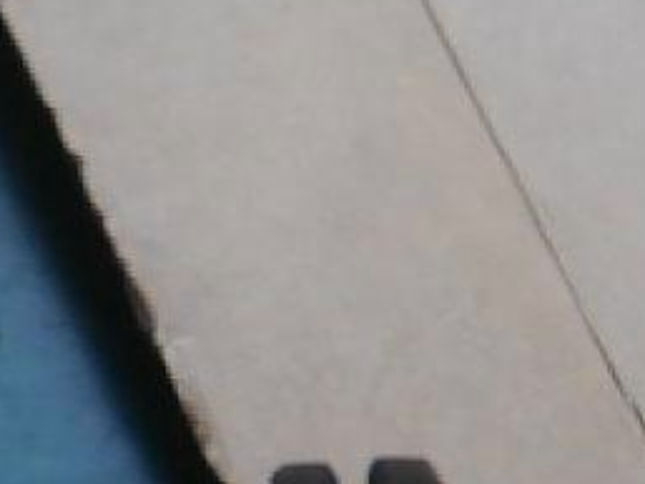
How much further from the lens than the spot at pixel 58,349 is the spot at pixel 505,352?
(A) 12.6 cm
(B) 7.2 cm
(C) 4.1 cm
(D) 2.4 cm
C
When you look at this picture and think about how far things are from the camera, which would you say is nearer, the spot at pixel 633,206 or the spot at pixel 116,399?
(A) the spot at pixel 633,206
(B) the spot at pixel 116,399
B
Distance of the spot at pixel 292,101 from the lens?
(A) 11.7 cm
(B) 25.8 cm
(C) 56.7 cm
B
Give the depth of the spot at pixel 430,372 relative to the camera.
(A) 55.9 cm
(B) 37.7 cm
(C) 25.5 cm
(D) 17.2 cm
C
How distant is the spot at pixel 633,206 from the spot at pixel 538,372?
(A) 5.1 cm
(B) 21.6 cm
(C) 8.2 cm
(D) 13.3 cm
A
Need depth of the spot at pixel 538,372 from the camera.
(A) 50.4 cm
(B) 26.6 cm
B
